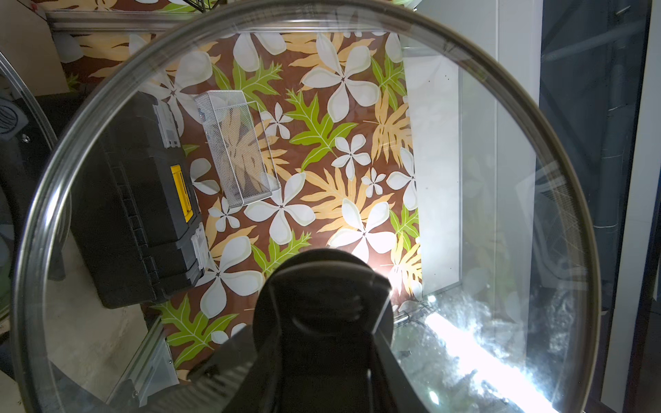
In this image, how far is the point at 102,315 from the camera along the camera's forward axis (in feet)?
1.55

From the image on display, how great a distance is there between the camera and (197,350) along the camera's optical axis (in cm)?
72.5

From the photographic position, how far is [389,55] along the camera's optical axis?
815 millimetres

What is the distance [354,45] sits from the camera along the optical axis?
77.3cm

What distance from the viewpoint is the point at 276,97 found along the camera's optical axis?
714mm

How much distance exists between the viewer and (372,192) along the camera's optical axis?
843 mm

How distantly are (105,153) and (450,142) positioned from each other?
104.9 centimetres

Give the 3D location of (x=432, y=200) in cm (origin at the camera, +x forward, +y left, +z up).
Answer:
(94.1, -42.5, 1.2)

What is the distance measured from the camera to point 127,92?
108mm

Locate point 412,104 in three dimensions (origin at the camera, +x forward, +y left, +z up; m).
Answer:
(0.864, -0.317, 0.345)

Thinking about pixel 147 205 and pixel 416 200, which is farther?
pixel 416 200

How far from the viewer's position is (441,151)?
0.93m

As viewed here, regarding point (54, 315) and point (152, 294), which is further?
point (152, 294)

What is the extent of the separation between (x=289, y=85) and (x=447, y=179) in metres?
0.70

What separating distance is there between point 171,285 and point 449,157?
1005 mm

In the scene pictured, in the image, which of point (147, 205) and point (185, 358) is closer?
point (147, 205)

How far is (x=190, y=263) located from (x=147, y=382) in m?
0.32
